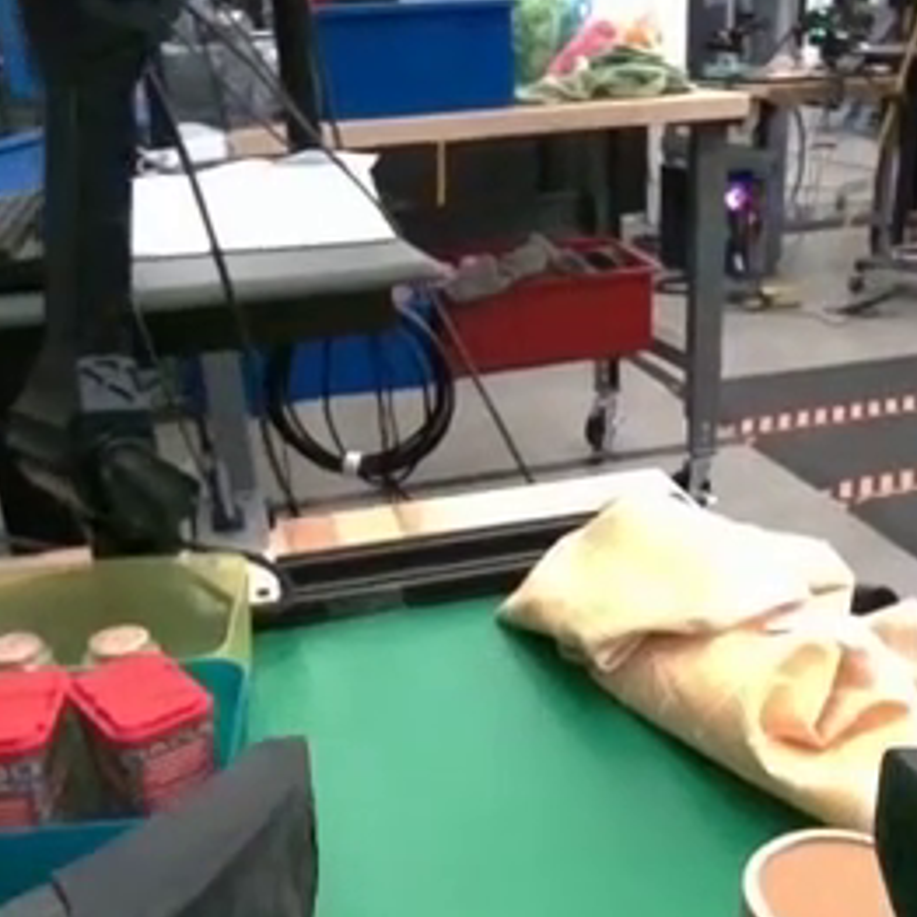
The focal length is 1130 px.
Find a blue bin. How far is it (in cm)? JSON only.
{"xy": [421, 57], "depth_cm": 220.8}
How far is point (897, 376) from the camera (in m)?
3.845
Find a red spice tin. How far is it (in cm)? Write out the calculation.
Location: (141, 698)
Edges: (97, 750), (212, 707)
Span in the image = sqrt((212 - 97)**2 + (750 - 707)**2) = 123 px
Actual span ~ 5.2 cm
Distance = focal length * actual span / span in the image = 1130 * 5.2 / 123 = 47.8 cm
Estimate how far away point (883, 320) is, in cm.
446.7
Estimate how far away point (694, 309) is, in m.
2.722
